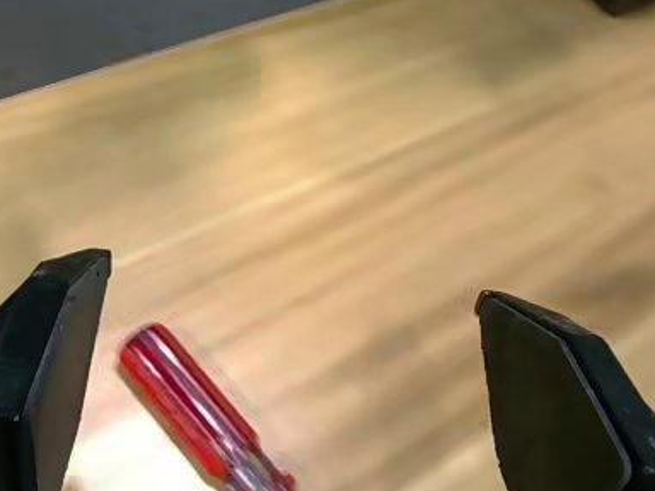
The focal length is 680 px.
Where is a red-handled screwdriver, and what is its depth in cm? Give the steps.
Location: (210, 428)
Opposite edges: (180, 443), (229, 401)
Size in the image = sqrt((229 - 180)**2 + (443 - 401)**2) = 65 px
Actual size ~ 2.4 cm
Distance from the camera = focal length * actual size / size in the image = 680 * 2.4 / 65 = 25.1 cm
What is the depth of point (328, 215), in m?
0.316
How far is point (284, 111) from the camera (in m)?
0.341
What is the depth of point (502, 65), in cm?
38.2
